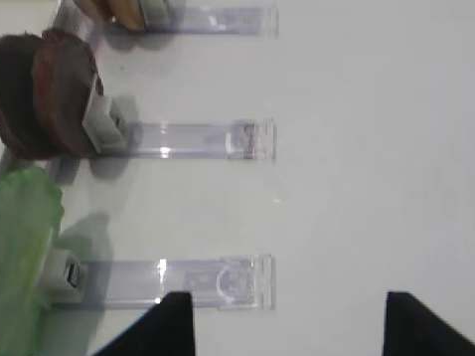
- sideways offset of the outer patty seen at [5, 65] from fingertips: 18.4 cm left.
- axial distance tip to the outer patty seen at [5, 65]: 23.2 cm.
